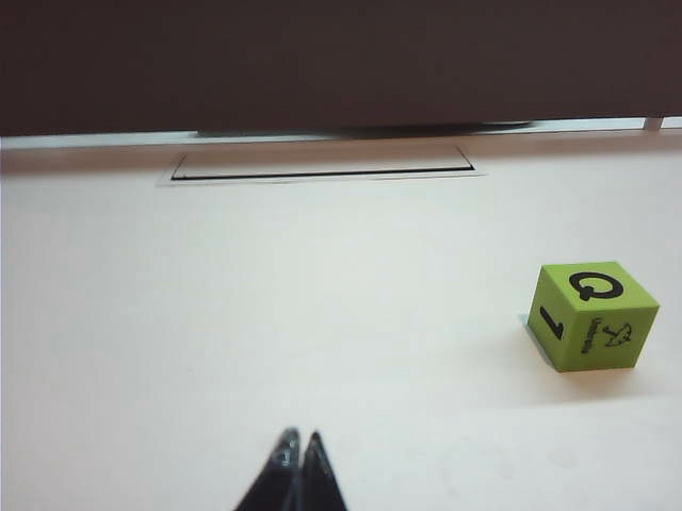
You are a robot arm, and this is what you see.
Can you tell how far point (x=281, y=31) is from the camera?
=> 63.0 centimeters.
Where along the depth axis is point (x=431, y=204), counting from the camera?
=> 53.1 centimeters.
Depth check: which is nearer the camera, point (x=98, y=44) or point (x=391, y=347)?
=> Point (x=391, y=347).
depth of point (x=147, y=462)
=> 26.0 centimeters.
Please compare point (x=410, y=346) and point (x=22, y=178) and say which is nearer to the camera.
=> Point (x=410, y=346).
